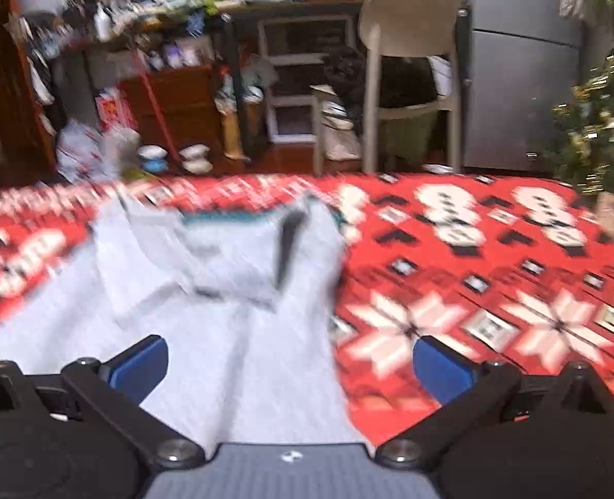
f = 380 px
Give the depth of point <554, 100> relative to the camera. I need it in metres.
1.25

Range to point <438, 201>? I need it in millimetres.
416

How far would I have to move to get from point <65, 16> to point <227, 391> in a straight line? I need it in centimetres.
233

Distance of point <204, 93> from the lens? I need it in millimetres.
1610

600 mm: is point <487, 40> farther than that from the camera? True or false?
True.

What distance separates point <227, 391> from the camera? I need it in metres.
0.23

